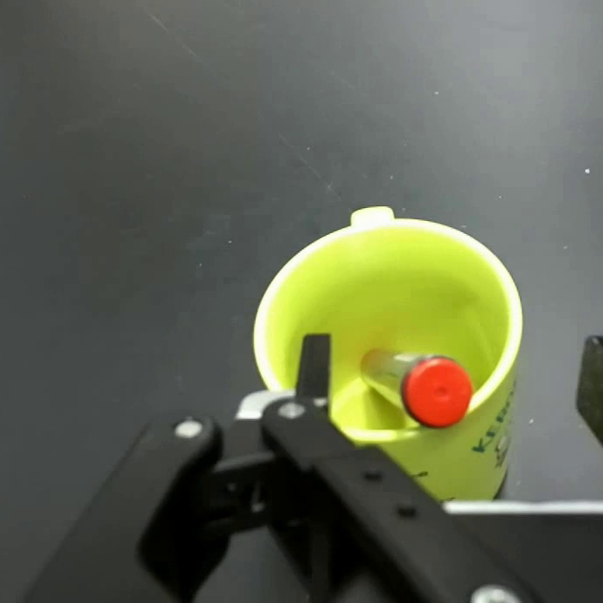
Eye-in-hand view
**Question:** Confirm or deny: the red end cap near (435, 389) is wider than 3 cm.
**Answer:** No.

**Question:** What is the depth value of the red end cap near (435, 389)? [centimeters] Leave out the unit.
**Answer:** 17.1

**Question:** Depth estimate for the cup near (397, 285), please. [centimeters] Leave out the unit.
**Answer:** 24.8

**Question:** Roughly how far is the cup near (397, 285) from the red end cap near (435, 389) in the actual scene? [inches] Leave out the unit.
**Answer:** 3.2

